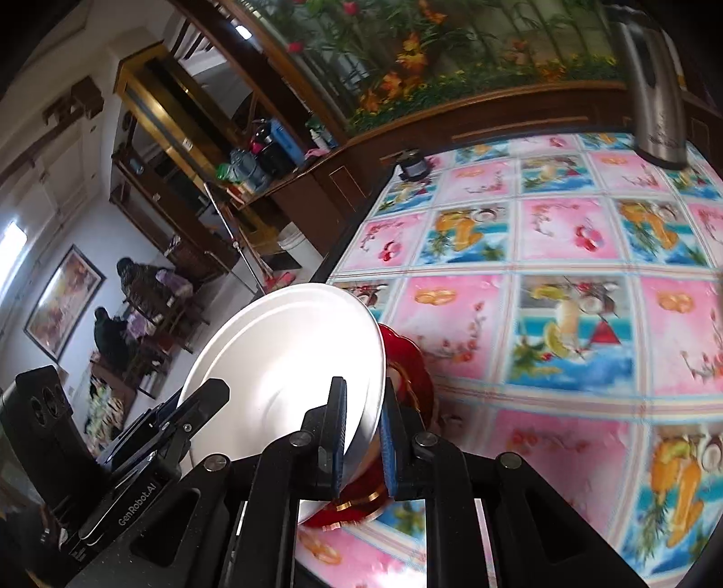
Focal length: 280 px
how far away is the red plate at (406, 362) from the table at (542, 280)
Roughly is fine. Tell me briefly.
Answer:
Around 7 in, point to point.
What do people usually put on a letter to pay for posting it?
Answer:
A postage stamp
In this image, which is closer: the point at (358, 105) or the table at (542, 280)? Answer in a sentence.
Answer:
The table at (542, 280) is closer.
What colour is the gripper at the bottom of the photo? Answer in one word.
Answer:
Black
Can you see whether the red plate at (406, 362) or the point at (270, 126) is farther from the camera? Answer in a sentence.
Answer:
It's the point at (270, 126).
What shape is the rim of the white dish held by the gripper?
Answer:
The rim is round, though it looks oval from this angle.
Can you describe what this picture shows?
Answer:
A black gripper holds a white dish beside a table with a colourful patterned cover, while people sit in the background of the room.
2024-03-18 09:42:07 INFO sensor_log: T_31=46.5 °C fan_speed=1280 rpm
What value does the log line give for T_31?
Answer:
46.5 °C
